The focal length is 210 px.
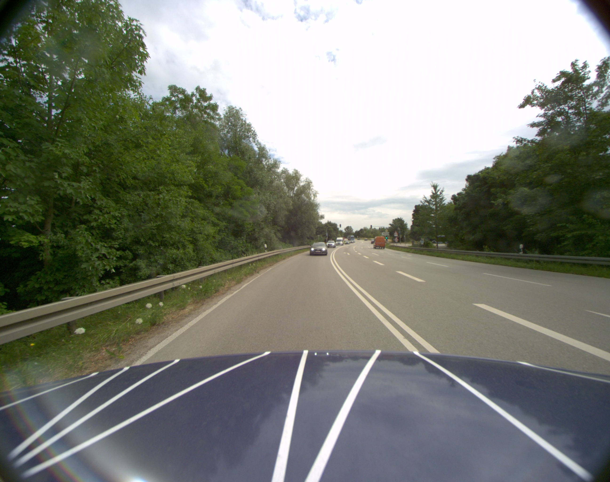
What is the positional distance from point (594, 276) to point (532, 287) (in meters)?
4.55

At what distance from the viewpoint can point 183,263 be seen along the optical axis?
27.4 ft

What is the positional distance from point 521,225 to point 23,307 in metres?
30.1

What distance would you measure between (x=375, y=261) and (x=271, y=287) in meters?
12.3

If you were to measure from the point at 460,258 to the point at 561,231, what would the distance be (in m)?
7.22

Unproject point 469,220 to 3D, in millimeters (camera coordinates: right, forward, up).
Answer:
(18930, 24877, 2705)

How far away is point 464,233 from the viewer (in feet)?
100

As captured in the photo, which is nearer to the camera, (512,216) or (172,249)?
(172,249)

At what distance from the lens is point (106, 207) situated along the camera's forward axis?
5316 millimetres

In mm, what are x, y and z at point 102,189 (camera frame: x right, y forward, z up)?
(-6846, 7217, 1808)

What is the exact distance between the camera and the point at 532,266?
484 inches

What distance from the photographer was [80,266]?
4.45m

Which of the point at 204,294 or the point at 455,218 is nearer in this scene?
the point at 204,294

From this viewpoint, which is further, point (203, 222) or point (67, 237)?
point (203, 222)

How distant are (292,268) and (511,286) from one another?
9771 millimetres

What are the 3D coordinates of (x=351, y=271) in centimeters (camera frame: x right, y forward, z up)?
(243, 1153, -152)

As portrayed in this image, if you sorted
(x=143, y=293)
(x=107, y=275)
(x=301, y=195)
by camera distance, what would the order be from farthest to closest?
(x=301, y=195) > (x=107, y=275) > (x=143, y=293)

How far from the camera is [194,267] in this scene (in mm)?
9335

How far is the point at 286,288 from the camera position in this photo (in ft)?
25.5

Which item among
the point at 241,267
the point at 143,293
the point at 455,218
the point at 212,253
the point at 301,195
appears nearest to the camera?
the point at 143,293

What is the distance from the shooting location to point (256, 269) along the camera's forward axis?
10.6m

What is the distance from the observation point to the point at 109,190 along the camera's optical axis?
5843 mm

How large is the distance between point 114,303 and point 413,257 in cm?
2398
